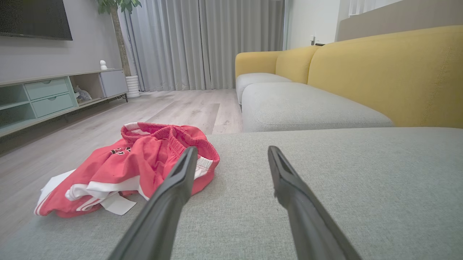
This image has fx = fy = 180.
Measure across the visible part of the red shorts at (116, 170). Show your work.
Physical size ≈ 28.2 cm
Edge pixels: (40, 192), (212, 144)
Size in pixels = sqrt((212 - 40)^2 + (192 - 144)^2) = 179 px
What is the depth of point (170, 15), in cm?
329.2
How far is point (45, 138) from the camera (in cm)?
149.4
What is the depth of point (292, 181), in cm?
7.5
